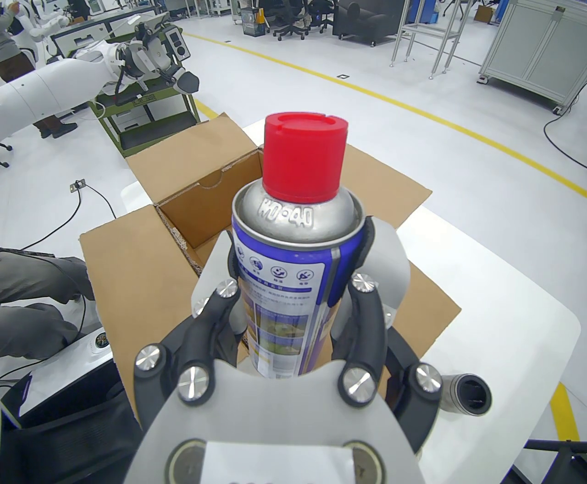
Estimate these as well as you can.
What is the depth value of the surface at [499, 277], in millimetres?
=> 422
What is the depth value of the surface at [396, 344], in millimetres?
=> 79
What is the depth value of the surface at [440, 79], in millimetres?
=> 2467
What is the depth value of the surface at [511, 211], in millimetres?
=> 1299
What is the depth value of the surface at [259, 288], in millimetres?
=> 99
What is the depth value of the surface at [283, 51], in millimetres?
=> 3241
